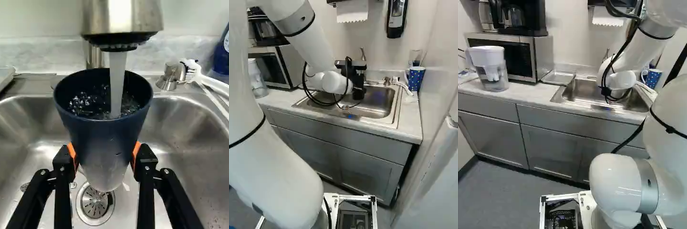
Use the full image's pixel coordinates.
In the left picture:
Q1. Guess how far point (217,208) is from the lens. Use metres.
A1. About 0.237 metres from the camera.

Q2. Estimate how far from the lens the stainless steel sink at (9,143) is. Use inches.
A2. I'd say 11.5 inches.

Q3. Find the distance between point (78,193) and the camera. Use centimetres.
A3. Estimated at 32.5 centimetres.

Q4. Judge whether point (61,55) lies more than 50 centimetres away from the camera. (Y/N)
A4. N

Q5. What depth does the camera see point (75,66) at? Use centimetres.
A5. Close to 36.6 centimetres.

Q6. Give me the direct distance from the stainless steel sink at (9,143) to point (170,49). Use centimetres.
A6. Approximately 54.2 centimetres.

